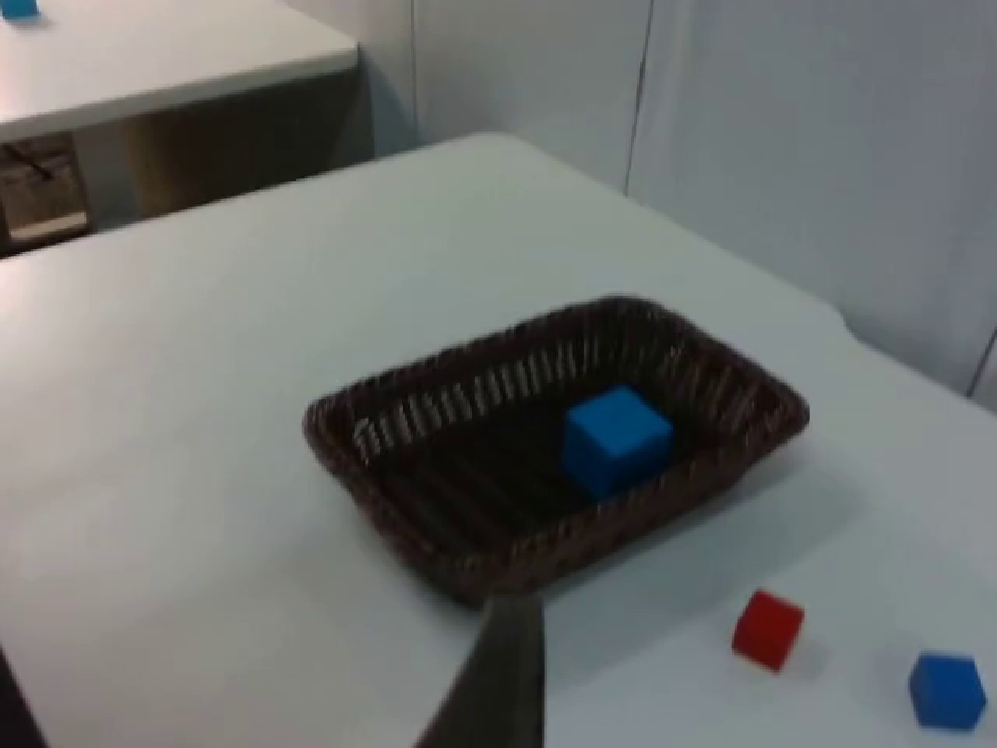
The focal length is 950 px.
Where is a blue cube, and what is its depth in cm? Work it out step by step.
Location: (617, 440)
Edges: (563, 466), (661, 417)
Size in pixels = √((661 - 563)² + (466 - 417)²) = 110 px
True size ≈ 7.3 cm
Depth = focal length · true size / size in pixels = 950 · 7.3 / 110 = 63.0 cm
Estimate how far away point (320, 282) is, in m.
0.848
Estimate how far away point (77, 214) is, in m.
2.341
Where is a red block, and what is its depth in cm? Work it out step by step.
Location: (770, 622)
Edges: (752, 658), (782, 600)
Size in pixels = √((782 - 752)² + (658 - 600)²) = 65 px
True size ≈ 3.7 cm
Depth = focal length · true size / size in pixels = 950 · 3.7 / 65 = 54.1 cm
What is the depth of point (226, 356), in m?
0.755
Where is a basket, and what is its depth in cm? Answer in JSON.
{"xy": [441, 444], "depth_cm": 66.0}
